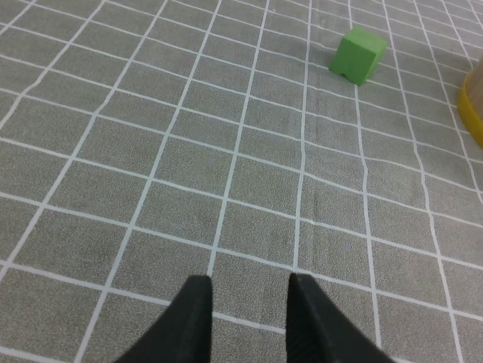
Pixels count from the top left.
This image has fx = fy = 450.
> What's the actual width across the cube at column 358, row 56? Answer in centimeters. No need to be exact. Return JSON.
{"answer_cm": 4}
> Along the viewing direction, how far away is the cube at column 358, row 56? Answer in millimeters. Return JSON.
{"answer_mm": 406}
